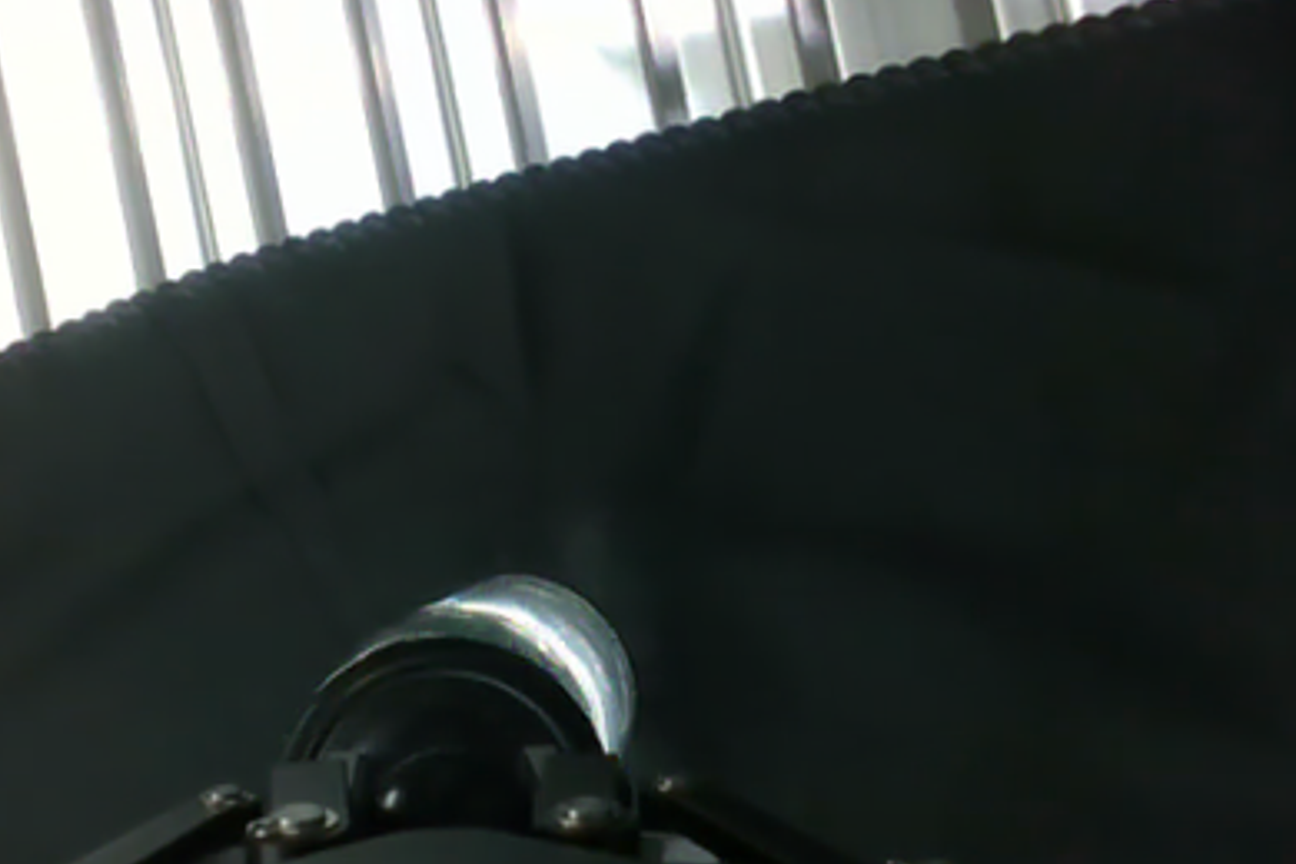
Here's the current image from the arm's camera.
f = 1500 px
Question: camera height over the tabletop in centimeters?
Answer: 40.5cm

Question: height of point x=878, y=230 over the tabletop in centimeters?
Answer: 0.0cm

